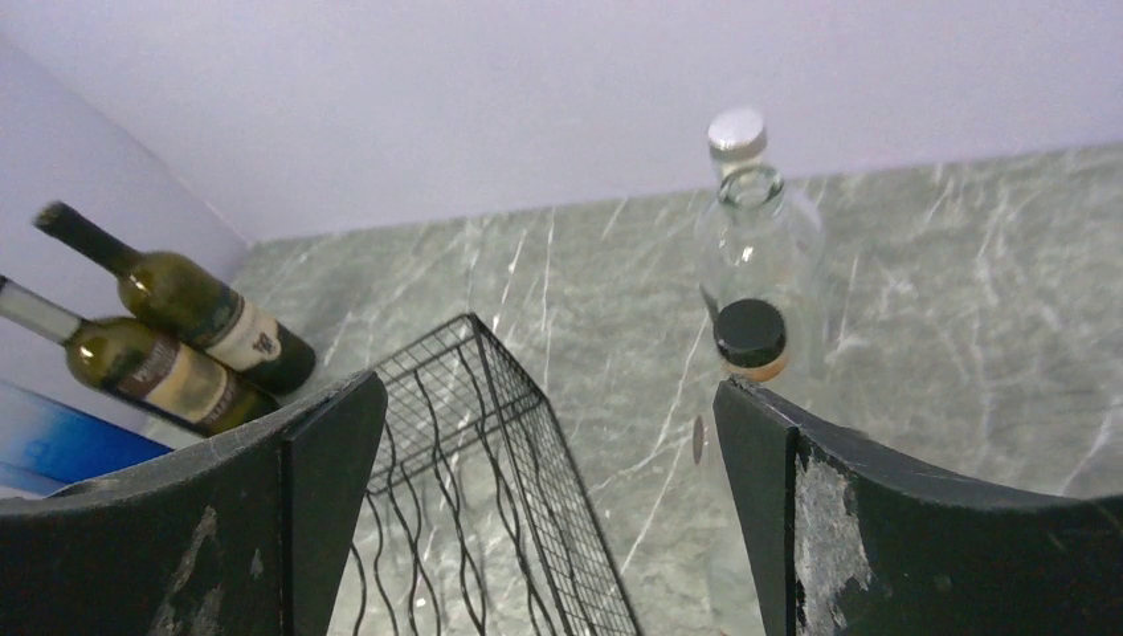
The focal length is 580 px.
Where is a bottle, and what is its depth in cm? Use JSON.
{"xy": [180, 301], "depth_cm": 55.8}
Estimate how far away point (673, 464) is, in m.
0.472
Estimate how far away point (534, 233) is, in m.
0.687
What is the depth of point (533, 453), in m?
0.518
